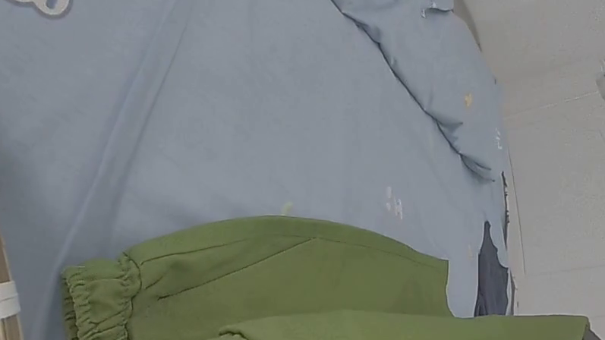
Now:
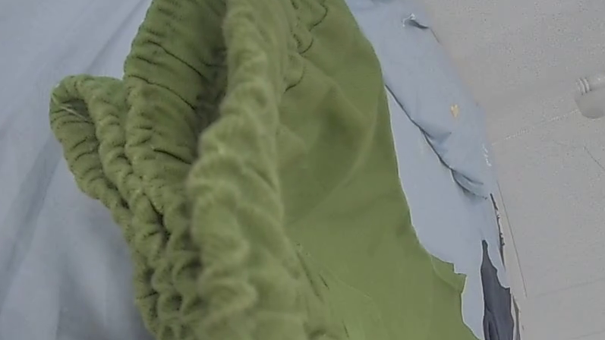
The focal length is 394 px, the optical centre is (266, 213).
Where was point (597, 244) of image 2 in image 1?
[599, 232]
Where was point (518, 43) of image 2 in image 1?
[545, 12]
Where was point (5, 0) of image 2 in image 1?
[45, 114]
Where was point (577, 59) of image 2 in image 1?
[603, 37]
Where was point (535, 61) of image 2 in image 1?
[560, 33]
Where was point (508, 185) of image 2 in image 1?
[520, 161]
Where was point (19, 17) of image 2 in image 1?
[60, 131]
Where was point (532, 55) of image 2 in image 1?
[558, 27]
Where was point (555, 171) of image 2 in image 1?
[567, 152]
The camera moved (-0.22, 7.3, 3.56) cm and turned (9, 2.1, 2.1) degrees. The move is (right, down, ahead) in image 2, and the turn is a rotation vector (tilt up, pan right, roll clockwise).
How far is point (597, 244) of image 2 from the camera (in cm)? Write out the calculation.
Same point in image 1: (599, 232)
Lens distortion: too large to triangulate
Depth by eye: about 83.3 cm
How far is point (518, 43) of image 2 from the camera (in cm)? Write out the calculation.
Same point in image 1: (545, 12)
Lens distortion: too large to triangulate
Depth by eye: about 138.0 cm
